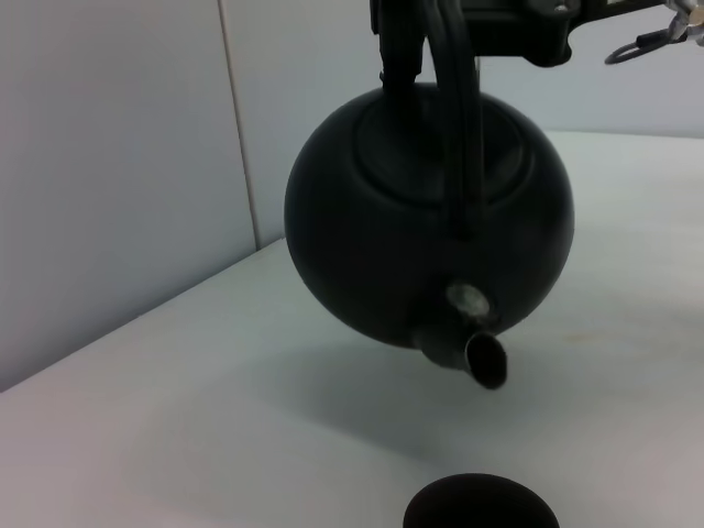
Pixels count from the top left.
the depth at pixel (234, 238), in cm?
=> 52.4 centimetres
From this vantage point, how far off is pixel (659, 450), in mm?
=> 288 millimetres
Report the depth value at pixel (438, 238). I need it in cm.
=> 23.2 centimetres
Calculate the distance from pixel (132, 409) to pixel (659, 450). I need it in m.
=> 0.255 metres
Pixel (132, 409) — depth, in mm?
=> 356 millimetres
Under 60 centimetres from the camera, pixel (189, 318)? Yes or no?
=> yes
